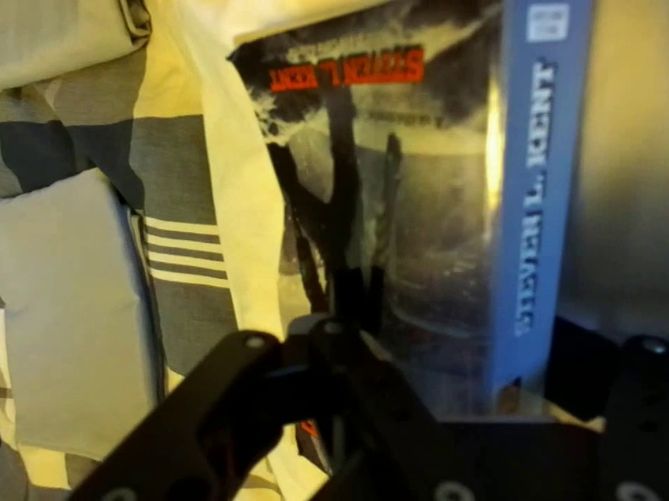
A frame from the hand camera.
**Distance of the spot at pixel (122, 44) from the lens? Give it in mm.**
~298 millimetres

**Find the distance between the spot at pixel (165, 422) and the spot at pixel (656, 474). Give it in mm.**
~78 millimetres

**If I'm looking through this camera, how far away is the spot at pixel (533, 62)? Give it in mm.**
~110 millimetres

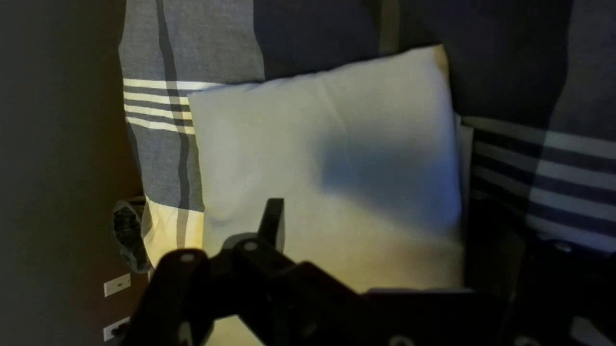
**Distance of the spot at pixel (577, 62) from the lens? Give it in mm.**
~119 millimetres

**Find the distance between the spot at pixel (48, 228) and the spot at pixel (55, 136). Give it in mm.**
~340 millimetres

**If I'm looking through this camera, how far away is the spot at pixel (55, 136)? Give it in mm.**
~1222 millimetres

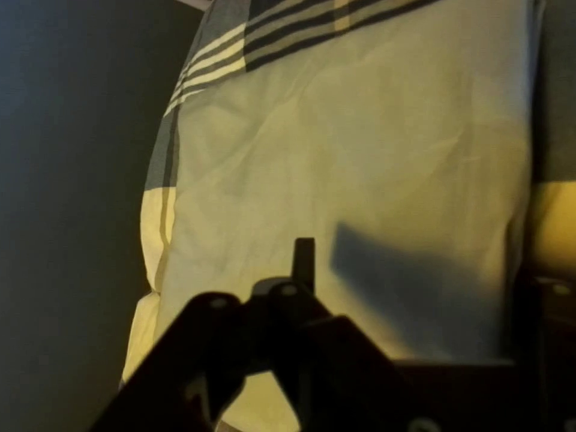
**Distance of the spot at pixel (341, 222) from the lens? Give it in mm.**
~174 millimetres

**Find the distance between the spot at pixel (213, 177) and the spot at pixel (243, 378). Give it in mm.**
~148 millimetres

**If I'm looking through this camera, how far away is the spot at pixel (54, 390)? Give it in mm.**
~1356 millimetres

